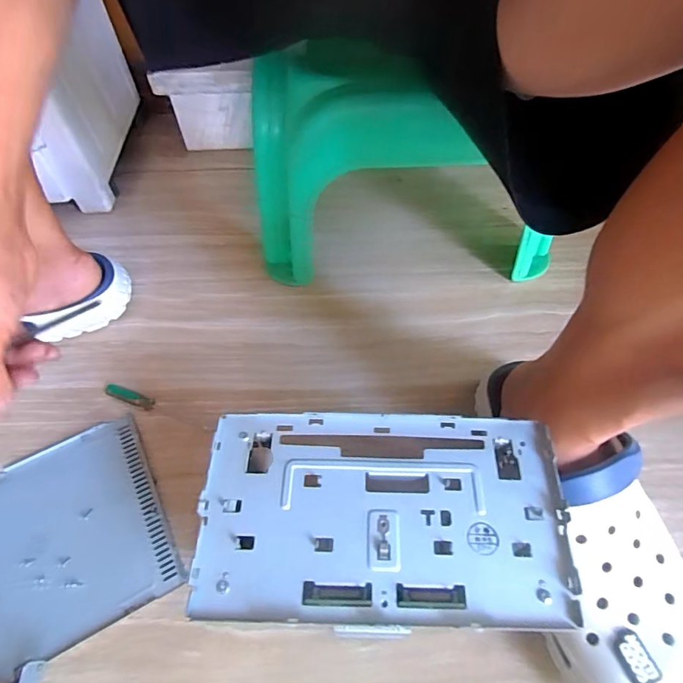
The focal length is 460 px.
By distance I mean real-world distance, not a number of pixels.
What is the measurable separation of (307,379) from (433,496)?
24.4 cm

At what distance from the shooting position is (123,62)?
699 mm

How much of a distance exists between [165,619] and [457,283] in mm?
453

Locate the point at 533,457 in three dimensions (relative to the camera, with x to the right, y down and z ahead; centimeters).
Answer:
(11.6, 7.0, 27.1)

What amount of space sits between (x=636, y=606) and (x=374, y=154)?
422 mm

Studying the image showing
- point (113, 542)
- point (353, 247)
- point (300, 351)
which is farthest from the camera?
point (353, 247)

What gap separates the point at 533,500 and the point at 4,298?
0.36 m

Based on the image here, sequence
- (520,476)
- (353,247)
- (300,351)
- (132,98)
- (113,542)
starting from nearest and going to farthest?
(520,476) < (113,542) < (300,351) < (353,247) < (132,98)

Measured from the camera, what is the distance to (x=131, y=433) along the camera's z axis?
0.46m

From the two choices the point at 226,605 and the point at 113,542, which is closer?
the point at 226,605

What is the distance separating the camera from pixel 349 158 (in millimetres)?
449

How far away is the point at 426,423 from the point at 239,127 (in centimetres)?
62.2

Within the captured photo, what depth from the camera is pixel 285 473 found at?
26.9 cm

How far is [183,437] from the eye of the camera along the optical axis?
45.3 centimetres

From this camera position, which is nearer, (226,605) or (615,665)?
(226,605)

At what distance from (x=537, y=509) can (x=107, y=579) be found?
347 mm

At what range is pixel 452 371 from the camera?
0.49m

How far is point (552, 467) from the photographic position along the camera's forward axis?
266mm

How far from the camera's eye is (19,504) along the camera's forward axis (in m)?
0.43

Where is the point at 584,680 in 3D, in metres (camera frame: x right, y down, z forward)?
(0.164, 0.228, 0.302)

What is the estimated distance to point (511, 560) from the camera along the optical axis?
0.794 ft

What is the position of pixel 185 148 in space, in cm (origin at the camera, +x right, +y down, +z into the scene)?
(-24.4, -30.5, 73.4)

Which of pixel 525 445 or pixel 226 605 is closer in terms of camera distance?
pixel 226 605
